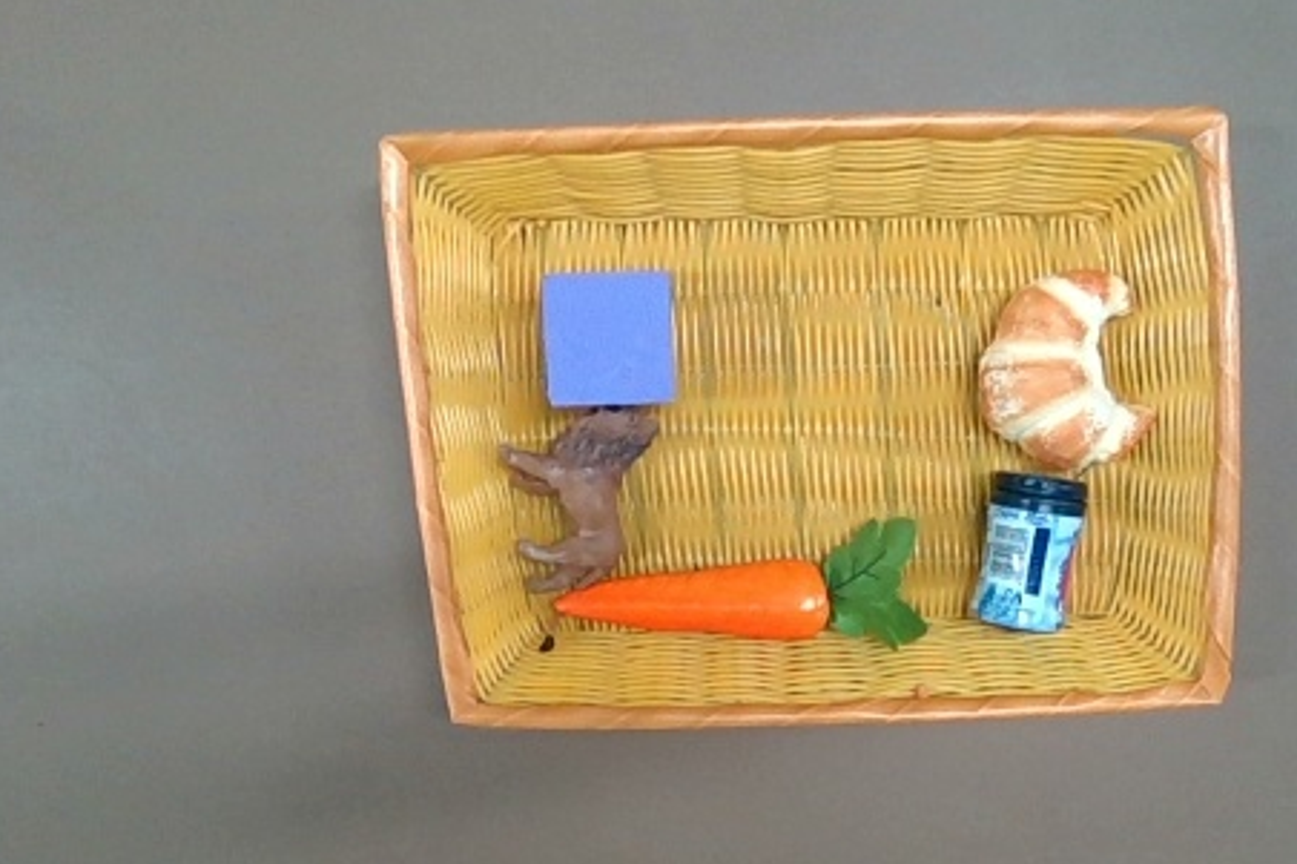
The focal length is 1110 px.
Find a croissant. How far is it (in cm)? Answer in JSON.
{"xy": [1045, 400], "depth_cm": 55.2}
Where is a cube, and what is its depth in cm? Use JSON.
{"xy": [606, 320], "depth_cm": 52.4}
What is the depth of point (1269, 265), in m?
0.578
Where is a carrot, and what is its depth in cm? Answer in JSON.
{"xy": [784, 601], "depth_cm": 57.9}
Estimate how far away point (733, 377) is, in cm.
58.5
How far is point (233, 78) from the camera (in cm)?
56.4
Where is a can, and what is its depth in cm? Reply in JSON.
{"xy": [1040, 509], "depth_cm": 56.2}
